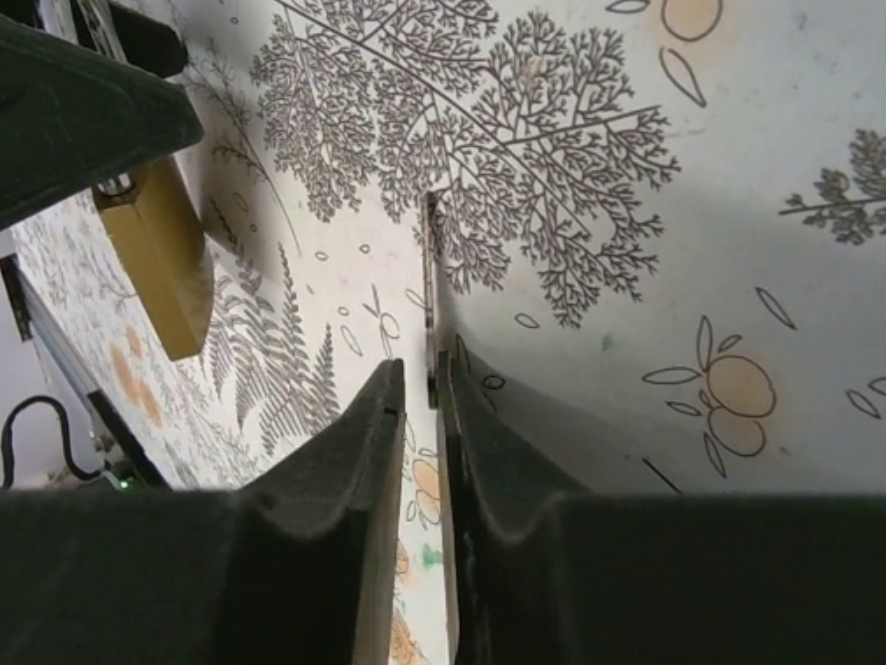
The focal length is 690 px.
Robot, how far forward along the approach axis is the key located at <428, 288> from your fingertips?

Close to 0.014 m.

